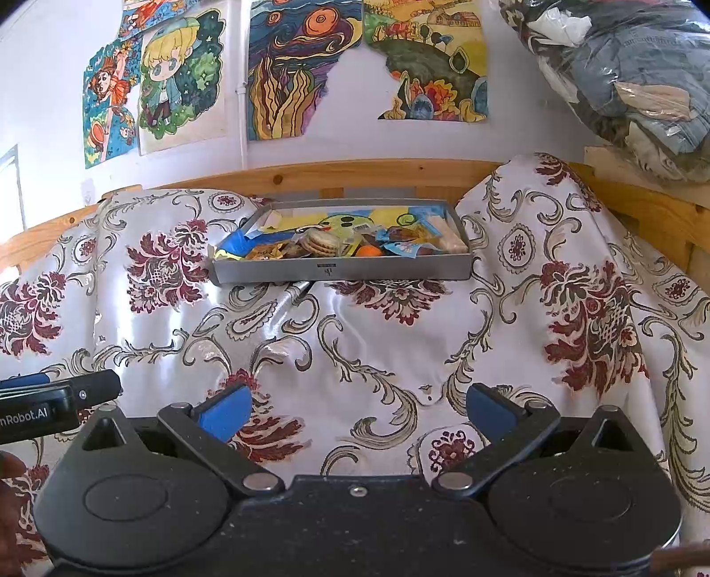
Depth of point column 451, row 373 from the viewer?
The camera is 33 cm from point column 451, row 373.
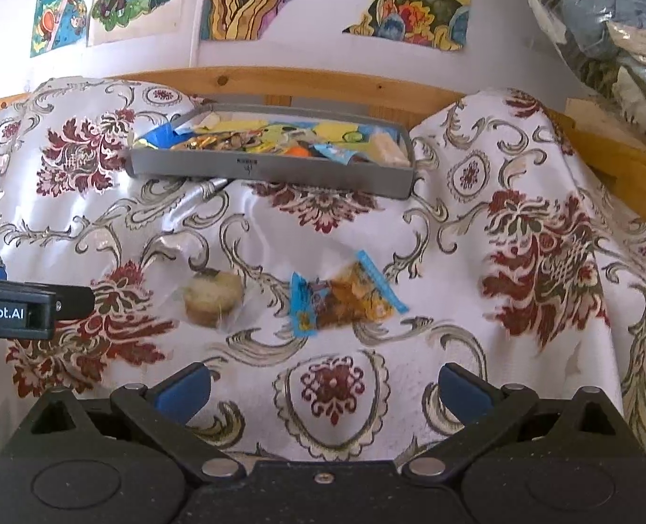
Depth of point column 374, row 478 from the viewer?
The camera is 5 cm from point column 374, row 478.
